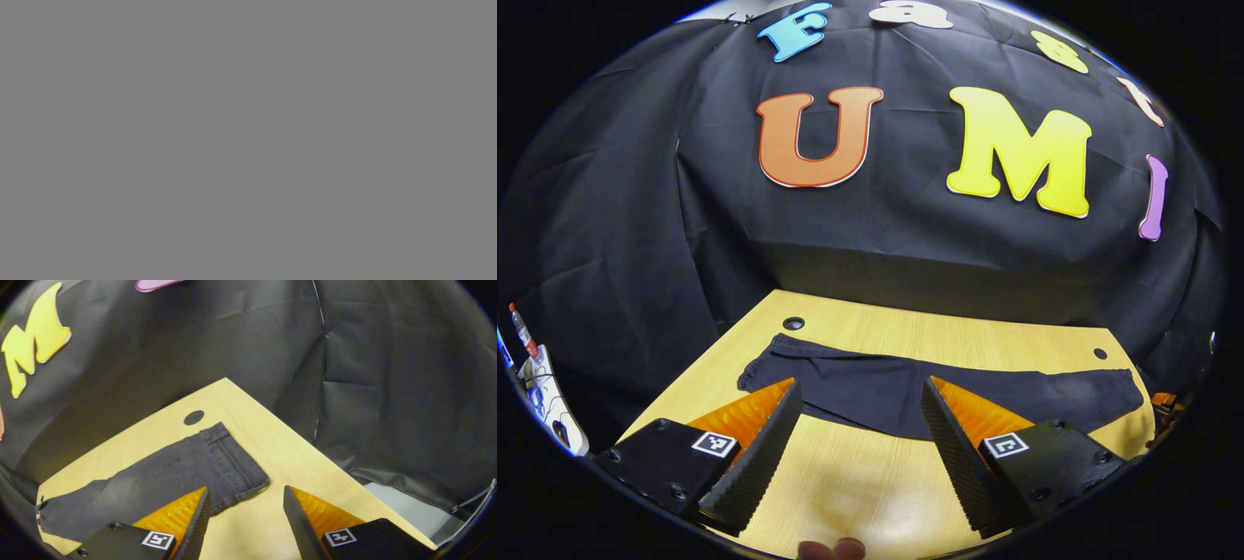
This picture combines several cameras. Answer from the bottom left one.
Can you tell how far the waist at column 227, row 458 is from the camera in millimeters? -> About 254mm.
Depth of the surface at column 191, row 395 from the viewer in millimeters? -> About 518mm.
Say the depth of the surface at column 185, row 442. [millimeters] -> About 312mm.
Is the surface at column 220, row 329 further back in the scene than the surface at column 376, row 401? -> No.
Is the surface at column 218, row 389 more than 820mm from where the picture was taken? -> No.
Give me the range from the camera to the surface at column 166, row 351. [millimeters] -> About 418mm.
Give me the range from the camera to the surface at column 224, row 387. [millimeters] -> About 496mm.
